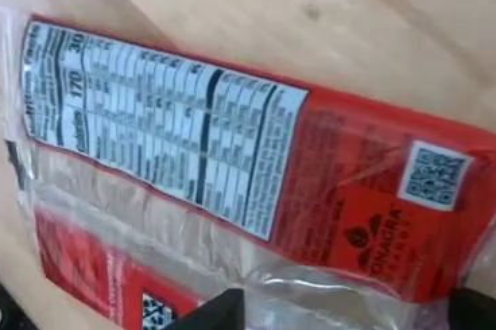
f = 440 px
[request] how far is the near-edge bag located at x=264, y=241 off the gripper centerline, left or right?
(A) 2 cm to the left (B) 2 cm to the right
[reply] (A)
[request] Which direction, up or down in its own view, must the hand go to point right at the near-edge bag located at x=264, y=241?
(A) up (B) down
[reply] (A)
